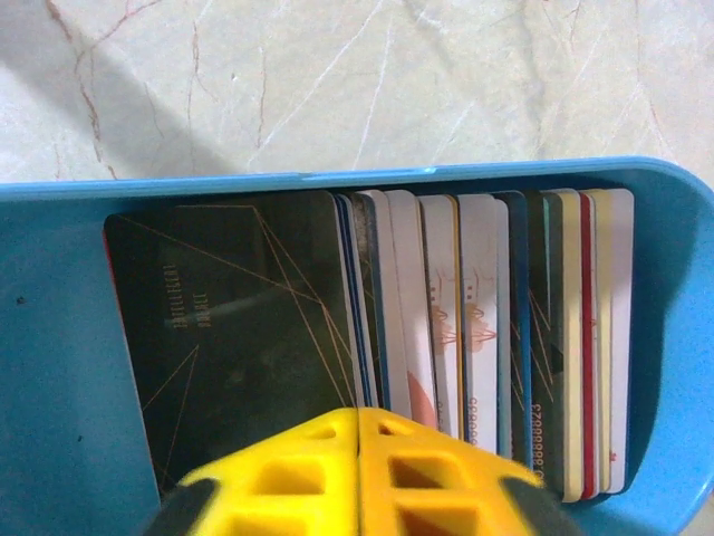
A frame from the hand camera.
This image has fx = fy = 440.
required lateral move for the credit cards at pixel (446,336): Right.
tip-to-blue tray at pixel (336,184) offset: Left by 0 cm; up by 5 cm; forward by 1 cm.
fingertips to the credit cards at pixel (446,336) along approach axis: 2 cm.
